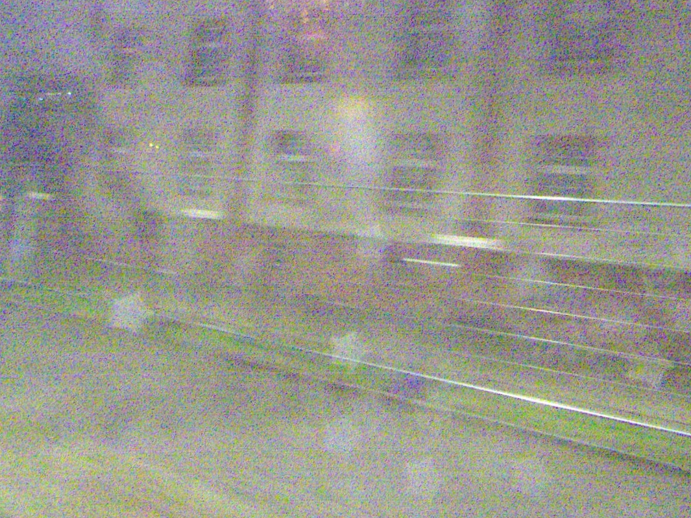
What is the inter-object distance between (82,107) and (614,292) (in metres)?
18.8

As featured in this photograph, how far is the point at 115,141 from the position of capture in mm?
22460

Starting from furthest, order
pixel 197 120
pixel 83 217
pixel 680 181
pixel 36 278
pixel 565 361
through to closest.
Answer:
pixel 83 217 > pixel 197 120 > pixel 680 181 > pixel 36 278 > pixel 565 361

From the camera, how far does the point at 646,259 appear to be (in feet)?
43.0

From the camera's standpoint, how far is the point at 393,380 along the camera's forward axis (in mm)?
6592

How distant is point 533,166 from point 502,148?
0.85 meters

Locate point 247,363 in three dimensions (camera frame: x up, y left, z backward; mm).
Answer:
(-1107, 1075, -7047)

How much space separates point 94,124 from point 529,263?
632 inches

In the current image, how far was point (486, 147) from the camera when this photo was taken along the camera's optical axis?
1500cm

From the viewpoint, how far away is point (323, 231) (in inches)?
681

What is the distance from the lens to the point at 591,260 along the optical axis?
13666 millimetres

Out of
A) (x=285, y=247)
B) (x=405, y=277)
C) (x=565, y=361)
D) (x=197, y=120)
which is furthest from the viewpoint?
(x=197, y=120)

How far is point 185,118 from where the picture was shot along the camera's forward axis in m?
20.4

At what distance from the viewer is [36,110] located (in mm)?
3820

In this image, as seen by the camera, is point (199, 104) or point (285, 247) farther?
point (199, 104)

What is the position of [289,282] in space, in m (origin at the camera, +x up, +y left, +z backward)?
(-0.65, 1.56, -17.79)

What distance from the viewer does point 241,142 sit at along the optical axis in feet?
62.7

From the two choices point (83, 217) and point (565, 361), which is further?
point (83, 217)

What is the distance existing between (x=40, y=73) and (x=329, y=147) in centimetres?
1386

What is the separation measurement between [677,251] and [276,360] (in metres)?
9.48

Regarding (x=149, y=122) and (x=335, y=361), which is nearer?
(x=335, y=361)

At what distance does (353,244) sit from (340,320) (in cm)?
562

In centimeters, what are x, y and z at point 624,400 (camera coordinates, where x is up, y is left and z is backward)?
(-152, -310, -705)
